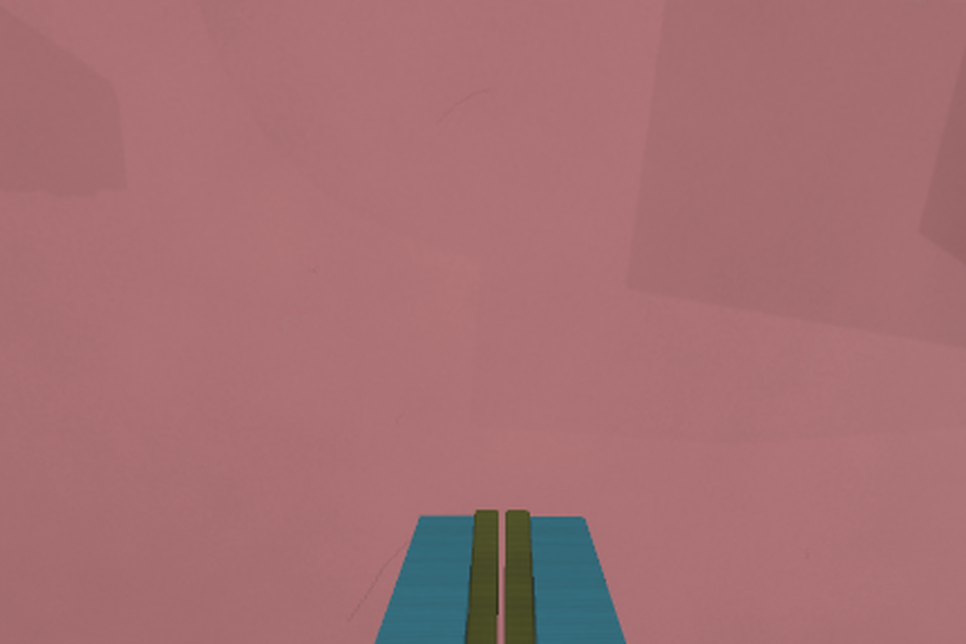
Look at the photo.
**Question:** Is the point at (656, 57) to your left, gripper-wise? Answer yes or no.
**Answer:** No.

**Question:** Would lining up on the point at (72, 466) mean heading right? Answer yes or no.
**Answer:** No.

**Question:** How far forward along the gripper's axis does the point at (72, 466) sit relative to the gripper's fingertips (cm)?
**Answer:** 5.6 centimetres.

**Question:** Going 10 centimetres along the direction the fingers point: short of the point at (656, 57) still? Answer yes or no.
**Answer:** No.

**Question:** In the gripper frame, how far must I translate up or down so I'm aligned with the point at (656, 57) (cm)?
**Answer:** Up: 4.6 centimetres.

